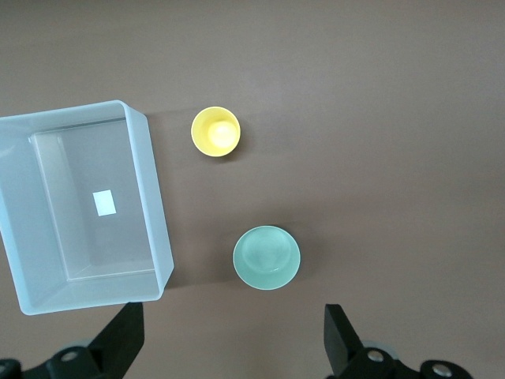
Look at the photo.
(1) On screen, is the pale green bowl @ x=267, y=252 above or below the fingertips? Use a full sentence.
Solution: The pale green bowl @ x=267, y=252 appears above the fingertips in the image.
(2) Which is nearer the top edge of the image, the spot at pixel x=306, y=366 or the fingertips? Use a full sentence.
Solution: The fingertips are closer to the top edge than the spot at pixel x=306, y=366.
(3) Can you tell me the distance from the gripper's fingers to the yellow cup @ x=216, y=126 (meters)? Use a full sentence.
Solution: From the end effector fingertips to the yellow cup @ x=216, y=126 it is 0.430 meters.
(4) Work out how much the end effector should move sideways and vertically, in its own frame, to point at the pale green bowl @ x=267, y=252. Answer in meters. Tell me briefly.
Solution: Go 0.033 meters right and 0.090 meters down.
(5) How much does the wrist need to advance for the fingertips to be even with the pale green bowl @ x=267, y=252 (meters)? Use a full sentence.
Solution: The gripper's remaining advance to be level with the pale green bowl @ x=267, y=252 is 0.423 meters.
